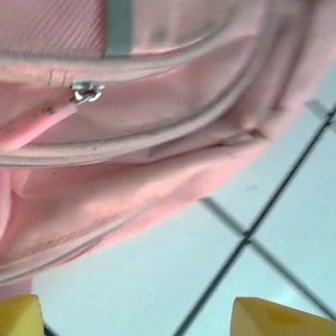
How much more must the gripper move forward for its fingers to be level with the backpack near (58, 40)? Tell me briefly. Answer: The gripper's remaining advance to be level with the backpack near (58, 40) is 2.8 inches.
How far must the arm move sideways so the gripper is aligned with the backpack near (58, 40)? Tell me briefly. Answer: To be in line with the backpack near (58, 40), the fingertips should slide 1.0 inches left.
